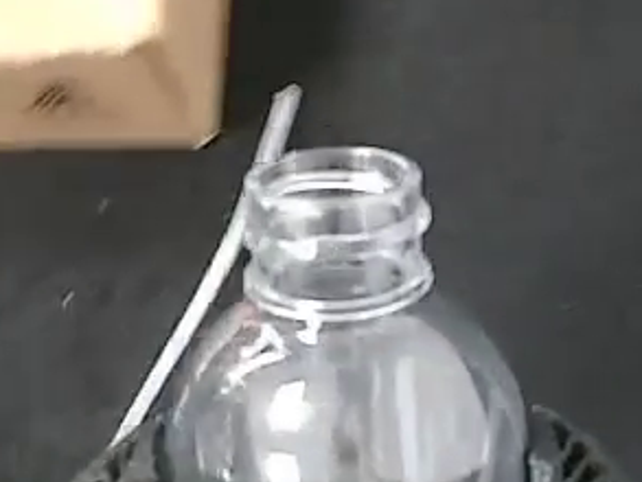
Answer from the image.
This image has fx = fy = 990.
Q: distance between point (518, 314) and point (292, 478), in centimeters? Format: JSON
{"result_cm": 10.9}
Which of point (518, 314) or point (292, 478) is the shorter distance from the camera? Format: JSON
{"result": "point (292, 478)"}
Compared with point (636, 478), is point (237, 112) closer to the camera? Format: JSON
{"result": false}
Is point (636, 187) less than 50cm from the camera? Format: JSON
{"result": true}
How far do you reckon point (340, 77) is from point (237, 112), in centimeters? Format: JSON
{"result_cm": 2.5}
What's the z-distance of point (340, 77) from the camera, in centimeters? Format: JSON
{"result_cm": 22.8}
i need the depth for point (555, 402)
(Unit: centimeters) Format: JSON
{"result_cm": 20.3}
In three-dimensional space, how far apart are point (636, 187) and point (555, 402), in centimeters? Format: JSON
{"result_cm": 5.0}
